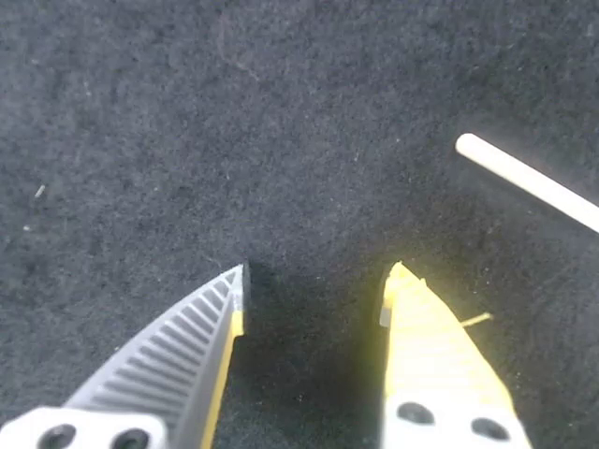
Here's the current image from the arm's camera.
Q1. How far off is the spot at (x=128, y=322) from whoever took this picture?
(a) 229 mm (b) 78 mm (c) 134 mm (d) 46 mm
A1. c

Q2. The spot at (x=371, y=279) is how far from the spot at (x=208, y=120)?
(a) 110 mm (b) 69 mm (c) 175 mm
A2. b

Q3. Need depth of the spot at (x=443, y=217) from the camera.
(a) 131 mm (b) 33 mm (c) 262 mm (d) 65 mm
A3. a

Q4. How far does the camera sit from the spot at (x=113, y=59)?
(a) 182 mm (b) 80 mm (c) 121 mm
A4. c

Q5. Depth estimate for the spot at (x=285, y=351), please.
(a) 74 mm (b) 136 mm
A5. b

Q6. What distance separates the spot at (x=371, y=279) from the camera?
(a) 77 mm (b) 133 mm
A6. b

Q7. At what distance from the camera does the spot at (x=115, y=166) appear?
(a) 126 mm (b) 377 mm (c) 73 mm (d) 218 mm
A7. a

